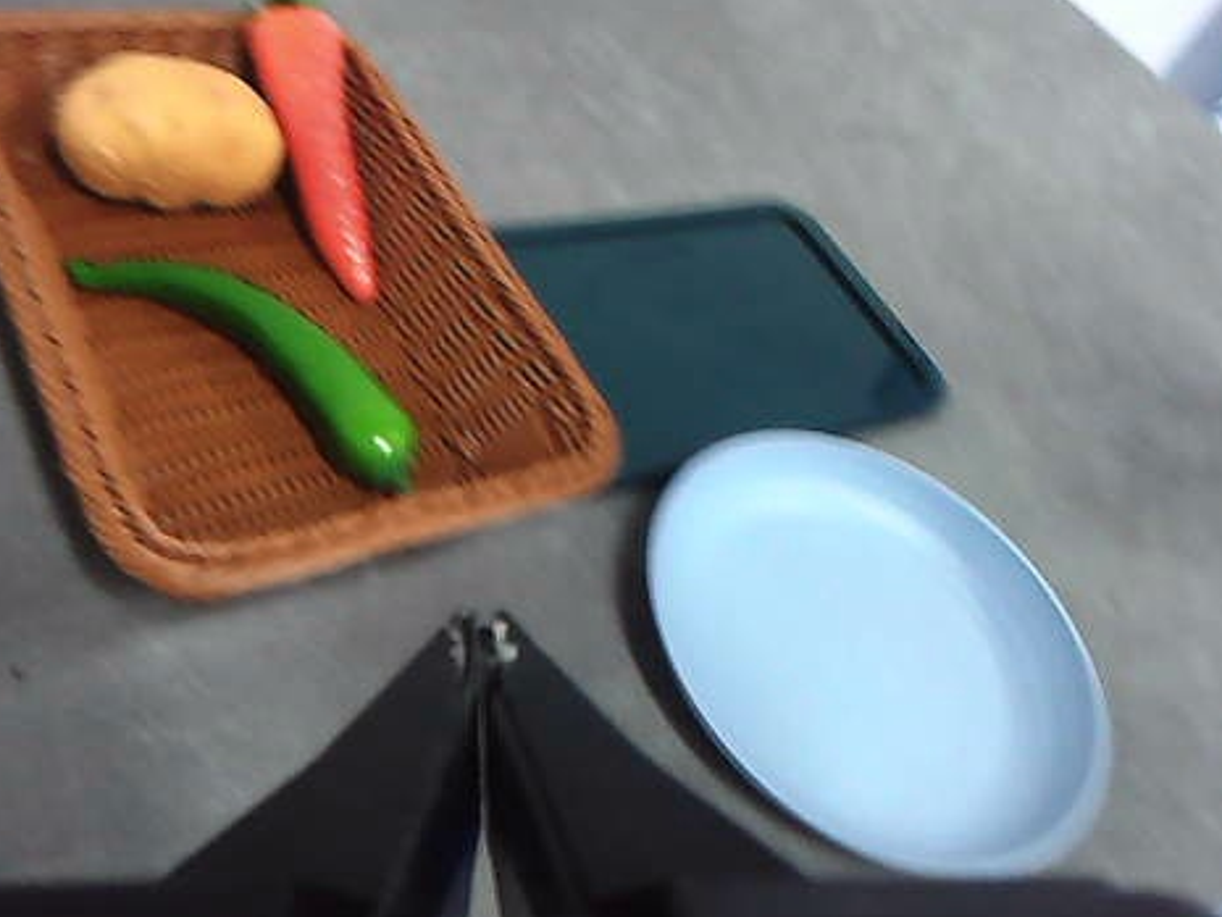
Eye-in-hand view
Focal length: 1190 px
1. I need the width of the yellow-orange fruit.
6.2 cm
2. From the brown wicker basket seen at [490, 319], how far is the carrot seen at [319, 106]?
12.6 cm
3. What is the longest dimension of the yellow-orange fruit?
9.2 cm
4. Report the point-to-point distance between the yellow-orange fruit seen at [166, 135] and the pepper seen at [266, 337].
9.5 cm
